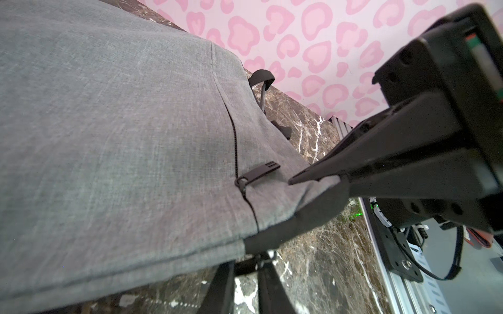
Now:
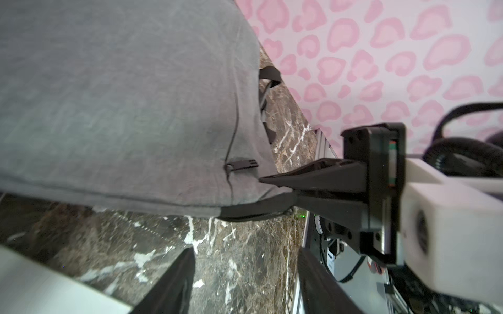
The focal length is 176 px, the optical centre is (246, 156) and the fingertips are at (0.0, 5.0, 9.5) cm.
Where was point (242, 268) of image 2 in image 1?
[315, 309]
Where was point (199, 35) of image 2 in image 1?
[173, 71]
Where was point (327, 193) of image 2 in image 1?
[392, 161]
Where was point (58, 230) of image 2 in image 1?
out of view
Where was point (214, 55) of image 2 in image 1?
[194, 81]
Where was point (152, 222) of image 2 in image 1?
[190, 294]
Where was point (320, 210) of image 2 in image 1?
[392, 189]
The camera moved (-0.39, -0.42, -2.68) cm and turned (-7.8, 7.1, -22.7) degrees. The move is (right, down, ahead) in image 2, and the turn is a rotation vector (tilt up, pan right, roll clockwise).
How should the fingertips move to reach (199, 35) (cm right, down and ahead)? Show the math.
Same point in image 1: (173, 71)
Lens distortion: small, but non-square pixels can throw off triangulation
Depth ~ 21.9 cm
Right of the camera ~ -5.9 cm
Down from the camera ~ -14.0 cm
Offset = (right, down, depth) - fingertips = (-5.9, -14.0, 21.9) - (0.0, 5.0, 9.5) = (-5.9, -19.0, 12.4) cm
Between the fingers? no
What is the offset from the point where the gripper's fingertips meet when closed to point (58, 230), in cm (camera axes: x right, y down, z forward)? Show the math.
Same point in image 1: out of view, so can't triangulate
Depth ~ 12.5 cm
Right of the camera ~ -13.4 cm
Down from the camera ~ 5.0 cm
Offset = (right, down, depth) - fingertips = (-13.4, 5.0, 12.5) - (0.0, 5.0, 9.5) = (-13.4, 0.0, 3.0) cm
Between the fingers? no
